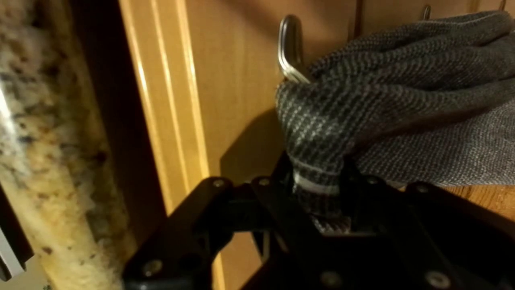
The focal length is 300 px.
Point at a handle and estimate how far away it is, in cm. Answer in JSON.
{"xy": [290, 46], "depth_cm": 14.6}
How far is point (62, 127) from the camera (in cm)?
9.4
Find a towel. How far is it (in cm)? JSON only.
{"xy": [396, 96], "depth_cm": 13.8}
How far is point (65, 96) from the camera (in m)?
0.09
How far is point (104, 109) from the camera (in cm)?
11.9
